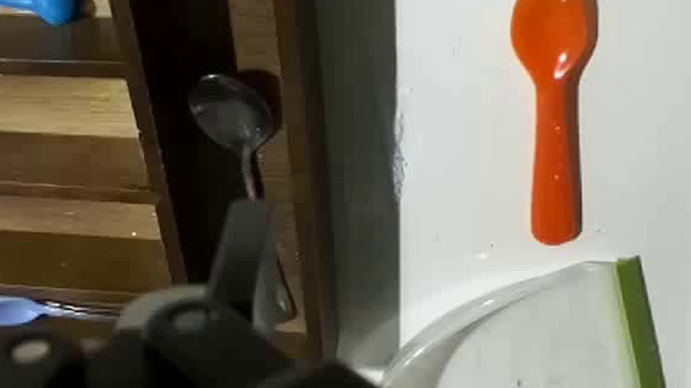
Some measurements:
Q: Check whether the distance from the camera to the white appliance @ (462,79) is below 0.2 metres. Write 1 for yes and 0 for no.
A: 0
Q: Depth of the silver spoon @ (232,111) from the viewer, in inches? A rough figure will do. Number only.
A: 17
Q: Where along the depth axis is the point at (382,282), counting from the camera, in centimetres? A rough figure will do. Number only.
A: 52
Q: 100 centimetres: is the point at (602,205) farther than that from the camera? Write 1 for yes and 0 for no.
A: 0
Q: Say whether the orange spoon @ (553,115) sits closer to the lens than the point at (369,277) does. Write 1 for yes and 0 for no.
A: 1
